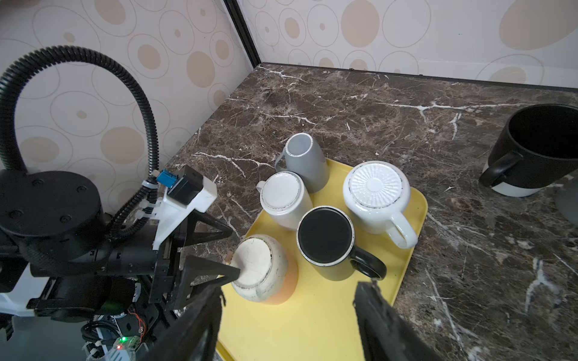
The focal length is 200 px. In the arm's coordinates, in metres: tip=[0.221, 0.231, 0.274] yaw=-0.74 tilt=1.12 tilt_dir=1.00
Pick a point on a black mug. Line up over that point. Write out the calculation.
Black mug: at (520, 177)
Going straight down, the gripper lands at: (343, 321)
Error right in the image: about 0.269 m
Error up in the image: about 0.148 m
Image right, in the arm's axes = (cos(yaw), sin(yaw)) = (cos(-0.74), sin(-0.74)) = (0.738, -0.674)
Image up, in the arm's axes = (-sin(yaw), cos(yaw)) = (0.674, 0.738)
Move = error right * image right + error up * image up = 0.269 * (0.738, -0.674) + 0.148 * (0.674, 0.738) = (0.298, -0.072) m
Goal = tip + move = (0.221, 0.231) + (0.298, -0.072) = (0.519, 0.159) m
Length of the move = sqrt(0.298^2 + (-0.072)^2) = 0.307 m
Lined up before the move (within 0.02 m)? 0.307 >= 0.02, so no
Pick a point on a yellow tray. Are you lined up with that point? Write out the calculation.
Yellow tray: at (306, 328)
Going straight down, the gripper lands at: (343, 321)
Error right in the image: about -0.056 m
Error up in the image: about -0.008 m
Image right, in the arm's axes = (cos(yaw), sin(yaw)) = (cos(-0.74), sin(-0.74)) = (0.738, -0.674)
Image up, in the arm's axes = (-sin(yaw), cos(yaw)) = (0.674, 0.738)
Move = error right * image right + error up * image up = -0.056 * (0.738, -0.674) + (-0.008) * (0.674, 0.738) = (-0.047, 0.032) m
Goal = tip + move = (0.221, 0.231) + (-0.047, 0.032) = (0.174, 0.263) m
Length of the move = sqrt((-0.047)^2 + 0.032^2) = 0.057 m
Lined up (within 0.02 m)? 0.057 >= 0.02, so no
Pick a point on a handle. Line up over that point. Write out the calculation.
Handle: at (492, 177)
Going straight down, the gripper lands at: (343, 321)
Error right in the image: about 0.227 m
Error up in the image: about 0.144 m
Image right, in the arm's axes = (cos(yaw), sin(yaw)) = (cos(-0.74), sin(-0.74)) = (0.738, -0.674)
Image up, in the arm's axes = (-sin(yaw), cos(yaw)) = (0.674, 0.738)
Move = error right * image right + error up * image up = 0.227 * (0.738, -0.674) + 0.144 * (0.674, 0.738) = (0.265, -0.047) m
Goal = tip + move = (0.221, 0.231) + (0.265, -0.047) = (0.486, 0.184) m
Length of the move = sqrt(0.265^2 + (-0.047)^2) = 0.269 m
Lined up before the move (within 0.02 m)? 0.269 >= 0.02, so no
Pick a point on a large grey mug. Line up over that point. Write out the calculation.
Large grey mug: at (302, 153)
Going straight down, the gripper lands at: (343, 321)
Error right in the image: about -0.026 m
Error up in the image: about 0.230 m
Image right, in the arm's axes = (cos(yaw), sin(yaw)) = (cos(-0.74), sin(-0.74)) = (0.738, -0.674)
Image up, in the arm's axes = (-sin(yaw), cos(yaw)) = (0.674, 0.738)
Move = error right * image right + error up * image up = -0.026 * (0.738, -0.674) + 0.230 * (0.674, 0.738) = (0.136, 0.187) m
Goal = tip + move = (0.221, 0.231) + (0.136, 0.187) = (0.357, 0.418) m
Length of the move = sqrt(0.136^2 + 0.187^2) = 0.231 m
Lined up before the move (within 0.02 m)? 0.231 >= 0.02, so no
